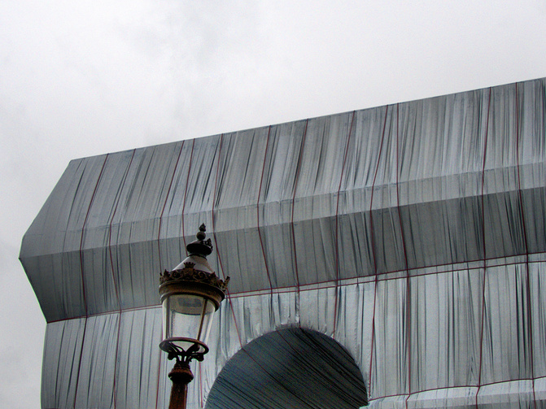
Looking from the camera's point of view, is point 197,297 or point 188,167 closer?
point 197,297

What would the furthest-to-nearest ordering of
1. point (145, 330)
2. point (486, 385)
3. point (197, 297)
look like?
point (145, 330) → point (486, 385) → point (197, 297)

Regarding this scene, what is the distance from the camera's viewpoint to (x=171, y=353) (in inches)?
303

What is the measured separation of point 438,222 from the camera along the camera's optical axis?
15971 millimetres

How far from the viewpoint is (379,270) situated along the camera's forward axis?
1651 centimetres

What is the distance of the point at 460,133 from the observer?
16.5m

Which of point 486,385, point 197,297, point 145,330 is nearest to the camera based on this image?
point 197,297

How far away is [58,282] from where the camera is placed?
19.0 meters

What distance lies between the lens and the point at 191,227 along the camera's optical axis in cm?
1791

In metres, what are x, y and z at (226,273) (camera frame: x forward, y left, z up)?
(17.68, 0.77, -1.14)

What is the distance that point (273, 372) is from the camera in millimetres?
18103

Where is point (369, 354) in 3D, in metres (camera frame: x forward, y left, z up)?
(16.17, -1.47, -2.27)

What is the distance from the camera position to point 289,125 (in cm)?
1827

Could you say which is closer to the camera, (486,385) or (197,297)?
(197,297)

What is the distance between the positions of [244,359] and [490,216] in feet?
15.6

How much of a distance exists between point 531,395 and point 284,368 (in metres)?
4.87

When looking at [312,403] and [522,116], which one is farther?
[312,403]

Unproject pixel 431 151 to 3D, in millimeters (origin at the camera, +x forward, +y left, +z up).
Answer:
(16510, -2512, 832)

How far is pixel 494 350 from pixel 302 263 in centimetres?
345

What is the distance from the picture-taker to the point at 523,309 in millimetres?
15301

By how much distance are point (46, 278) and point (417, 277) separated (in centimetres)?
689

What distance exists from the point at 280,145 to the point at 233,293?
262 centimetres

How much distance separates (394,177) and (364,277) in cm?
164
